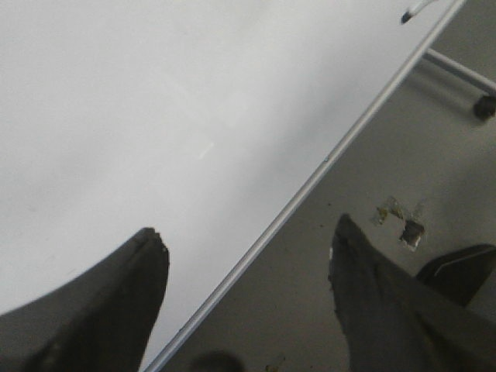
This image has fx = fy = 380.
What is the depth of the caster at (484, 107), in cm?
118.4
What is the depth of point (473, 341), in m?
0.064
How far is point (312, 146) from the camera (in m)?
0.455
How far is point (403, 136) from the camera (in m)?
1.172
